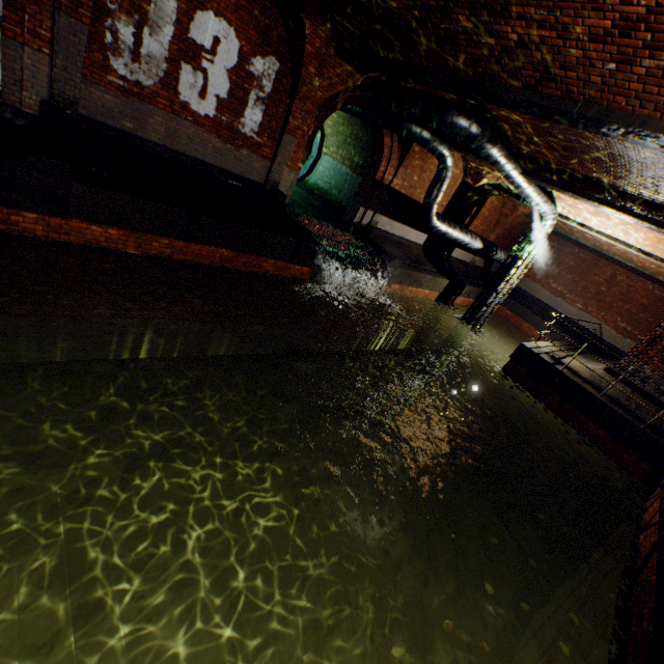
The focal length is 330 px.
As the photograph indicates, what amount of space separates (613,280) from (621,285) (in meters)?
0.50

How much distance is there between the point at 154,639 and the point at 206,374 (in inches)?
236

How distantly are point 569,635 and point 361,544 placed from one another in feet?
16.9

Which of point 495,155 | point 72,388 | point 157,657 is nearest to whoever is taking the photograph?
point 157,657

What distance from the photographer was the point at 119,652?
204 inches

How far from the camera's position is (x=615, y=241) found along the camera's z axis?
39.1 feet

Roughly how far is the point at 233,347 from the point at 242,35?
8007 mm

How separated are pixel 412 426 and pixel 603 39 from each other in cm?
1207

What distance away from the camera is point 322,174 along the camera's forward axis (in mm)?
15695

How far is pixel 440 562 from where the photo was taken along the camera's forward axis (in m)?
8.93

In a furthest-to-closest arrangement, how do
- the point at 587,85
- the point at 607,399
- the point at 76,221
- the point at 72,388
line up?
1. the point at 607,399
2. the point at 72,388
3. the point at 76,221
4. the point at 587,85

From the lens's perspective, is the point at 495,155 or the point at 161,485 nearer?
the point at 161,485

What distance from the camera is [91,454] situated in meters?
7.20

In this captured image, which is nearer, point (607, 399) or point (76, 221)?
point (76, 221)

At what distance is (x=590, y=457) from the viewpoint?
34.3 feet

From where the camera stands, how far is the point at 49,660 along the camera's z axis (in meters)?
4.79

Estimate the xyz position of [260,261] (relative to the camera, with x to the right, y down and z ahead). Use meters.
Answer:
(-1.97, -1.94, 9.20)

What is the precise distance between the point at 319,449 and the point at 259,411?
7.44ft

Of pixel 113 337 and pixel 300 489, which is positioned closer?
pixel 113 337

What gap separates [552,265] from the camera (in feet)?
71.3

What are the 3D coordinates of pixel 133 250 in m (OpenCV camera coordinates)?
(-4.28, -1.76, 7.16)

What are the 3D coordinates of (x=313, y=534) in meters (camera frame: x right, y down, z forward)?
(-0.44, 4.96, 8.12)

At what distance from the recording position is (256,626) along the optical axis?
6.27 m
